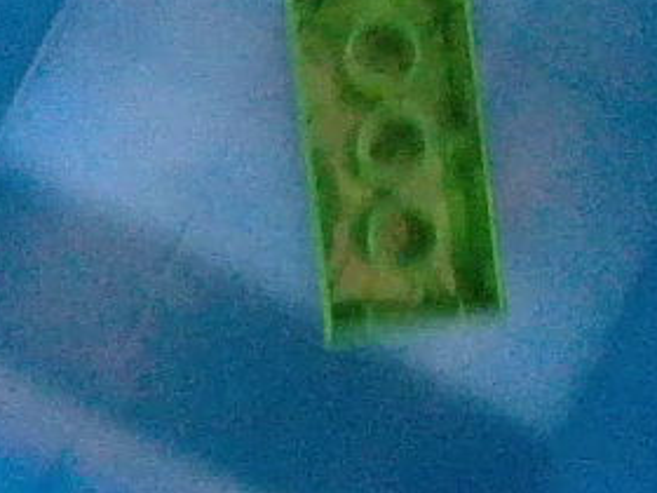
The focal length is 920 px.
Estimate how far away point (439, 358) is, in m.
0.18
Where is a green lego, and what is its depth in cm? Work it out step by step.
Location: (383, 31)
Endpoints: (307, 159), (485, 138)
Size in pixels = √((485 − 307)² + (159 − 138)²) = 179 px
Actual size ≈ 3.1 cm
Distance = focal length × actual size / size in pixels = 920 × 3.1 / 179 = 15.9 cm
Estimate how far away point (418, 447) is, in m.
0.18
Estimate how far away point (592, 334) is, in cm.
18.3
